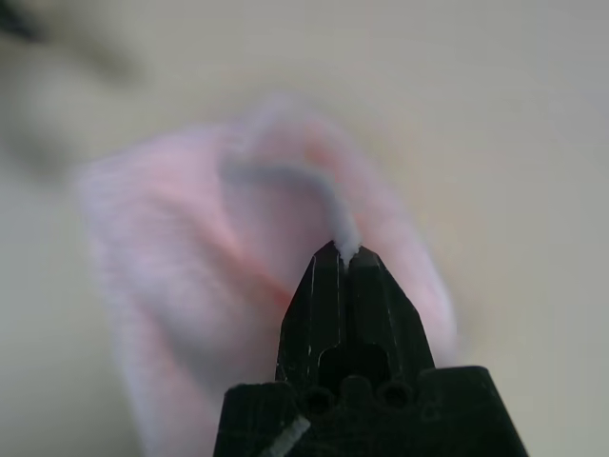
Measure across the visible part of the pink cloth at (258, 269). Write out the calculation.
Real span ≈ 13.5 cm
Endpoints: (112, 322), (406, 216)
Span in pixels = √((406 - 112)² + (322 - 216)²) = 313 px
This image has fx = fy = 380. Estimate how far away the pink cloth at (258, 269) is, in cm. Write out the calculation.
Depth = focal length × real span / span in pixels = 380 × 13.5 / 313 = 16.4 cm
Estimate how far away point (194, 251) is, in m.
0.15
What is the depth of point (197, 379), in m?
0.14
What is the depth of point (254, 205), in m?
0.16
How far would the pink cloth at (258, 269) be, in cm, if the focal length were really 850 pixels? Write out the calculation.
Depth = focal length × real span / span in pixels = 850 × 13.5 / 313 = 36.7 cm
